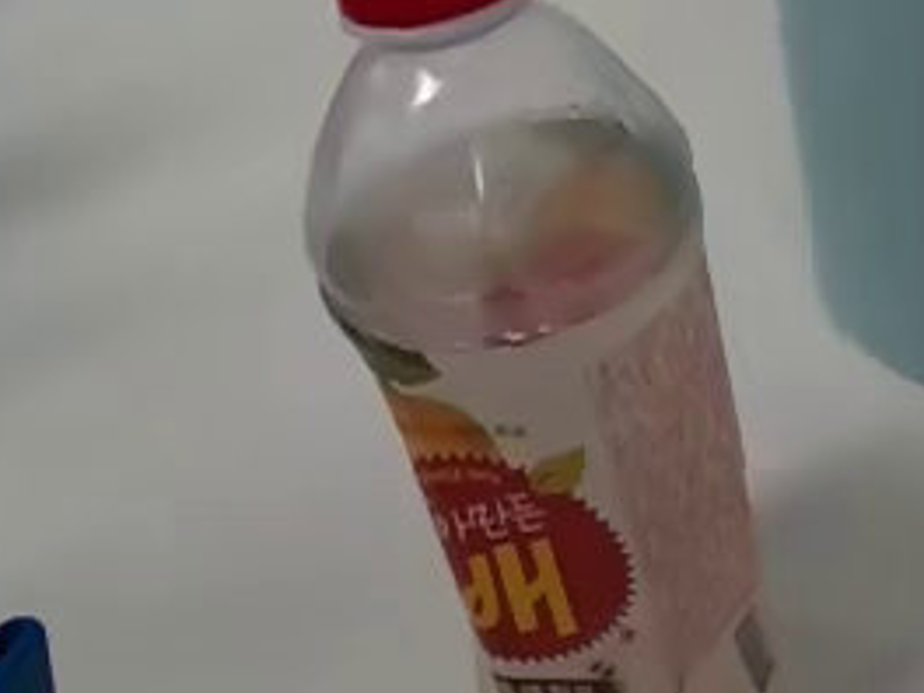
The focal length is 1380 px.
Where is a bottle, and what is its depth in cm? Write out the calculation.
Pixel: (516, 250)
Edge pixels: (357, 347), (709, 287)
Size in pixels = sqrt((709 - 357)**2 + (347 - 287)**2) = 357 px
Physical size ~ 6.0 cm
Depth = focal length * physical size / size in pixels = 1380 * 6.0 / 357 = 23.2 cm
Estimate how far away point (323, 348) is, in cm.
45.2
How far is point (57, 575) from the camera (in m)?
0.393
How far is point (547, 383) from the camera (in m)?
0.221
